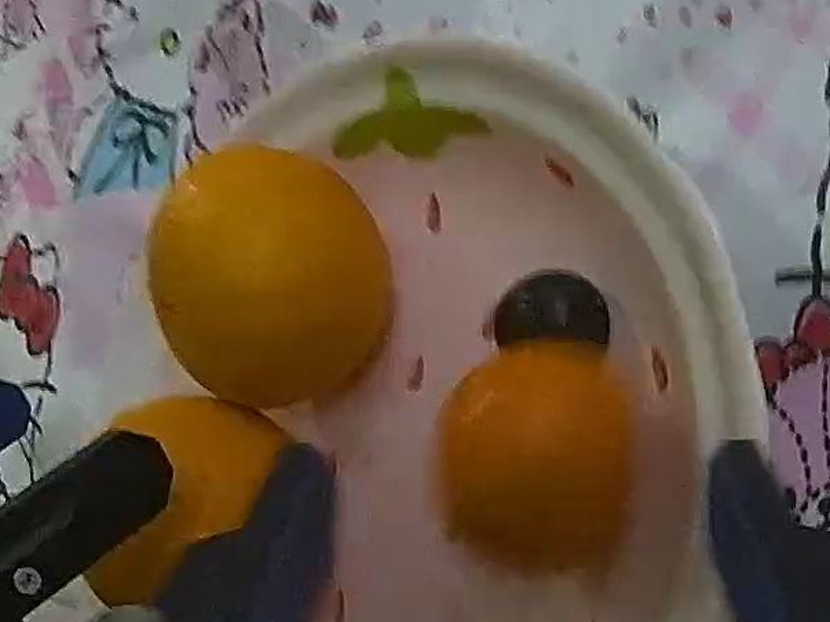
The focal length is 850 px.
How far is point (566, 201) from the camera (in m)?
0.180
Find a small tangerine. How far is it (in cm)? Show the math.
Pixel: (538, 468)
Edges: (437, 454), (635, 460)
Apparent size = √((635 - 437)² + (460 - 454)²) = 198 px
Actual size ≈ 3.6 cm
Distance from the camera = focal length × actual size / apparent size = 850 × 3.6 / 198 = 15.5 cm
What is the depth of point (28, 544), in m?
0.121
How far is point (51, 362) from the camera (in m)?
0.268
